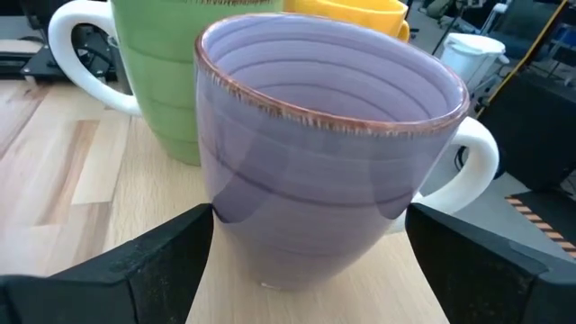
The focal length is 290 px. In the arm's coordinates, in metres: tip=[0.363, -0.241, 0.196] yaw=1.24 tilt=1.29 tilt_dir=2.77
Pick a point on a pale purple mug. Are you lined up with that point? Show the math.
Pale purple mug: pixel (328, 143)
Where the gripper would land if lowered straight down: (289, 290)
Error right in the image: about -0.009 m, after correcting for the viewing angle (in raw pixels, the point is right of the landing spot)
Error up in the image: about -0.021 m, after correcting for the viewing angle (in raw pixels, the point is above the landing spot)
Image right, in the arm's axes = (cos(yaw), sin(yaw)) = (cos(1.24), sin(1.24)) = (0.325, 0.946)
Image up, in the arm's axes = (-sin(yaw), cos(yaw)) = (-0.946, 0.325)
Move = error right * image right + error up * image up = -0.009 * (0.325, 0.946) + (-0.021) * (-0.946, 0.325) = (0.017, -0.015) m
New position = tip + move = (0.363, -0.241) + (0.017, -0.015) = (0.380, -0.256) m
Length of the move = sqrt(0.017^2 + (-0.015)^2) = 0.023 m
Lined up (within 0.02 m)? 0.023 >= 0.02, so no
